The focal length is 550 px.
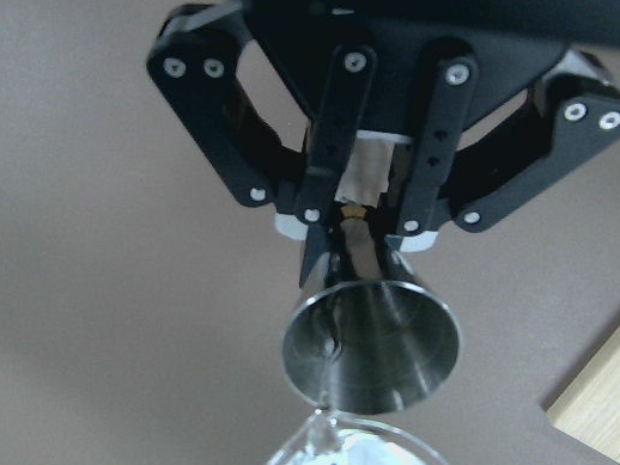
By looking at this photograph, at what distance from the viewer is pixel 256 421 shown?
510 mm

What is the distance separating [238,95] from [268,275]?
0.319m

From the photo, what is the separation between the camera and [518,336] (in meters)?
0.467

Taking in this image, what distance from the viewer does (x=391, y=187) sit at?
0.561 feet

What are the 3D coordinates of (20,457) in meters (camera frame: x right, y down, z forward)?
(-0.281, 0.219, 0.540)

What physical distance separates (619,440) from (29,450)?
21.06 inches

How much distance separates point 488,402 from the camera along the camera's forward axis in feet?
1.603

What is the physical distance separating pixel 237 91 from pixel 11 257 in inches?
15.88

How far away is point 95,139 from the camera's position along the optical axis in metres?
0.437

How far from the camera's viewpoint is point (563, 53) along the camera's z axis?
0.420ft

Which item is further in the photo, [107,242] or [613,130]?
[107,242]

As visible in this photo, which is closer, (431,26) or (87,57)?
(431,26)

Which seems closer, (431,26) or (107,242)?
(431,26)

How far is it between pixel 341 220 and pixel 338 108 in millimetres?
52

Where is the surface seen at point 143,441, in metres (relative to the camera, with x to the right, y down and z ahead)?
(-0.157, 0.197, 0.525)

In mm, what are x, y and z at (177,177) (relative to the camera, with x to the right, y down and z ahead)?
(-106, -44, 442)

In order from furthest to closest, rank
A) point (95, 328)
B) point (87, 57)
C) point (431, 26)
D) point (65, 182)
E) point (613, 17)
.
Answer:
point (95, 328)
point (65, 182)
point (87, 57)
point (431, 26)
point (613, 17)

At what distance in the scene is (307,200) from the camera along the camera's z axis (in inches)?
6.27

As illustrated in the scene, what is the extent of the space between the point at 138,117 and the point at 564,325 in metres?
0.383

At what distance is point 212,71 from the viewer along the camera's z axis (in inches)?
5.16

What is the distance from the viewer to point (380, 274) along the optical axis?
5.62 inches

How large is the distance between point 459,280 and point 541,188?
31.2 cm

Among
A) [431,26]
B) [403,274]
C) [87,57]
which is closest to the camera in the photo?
[431,26]
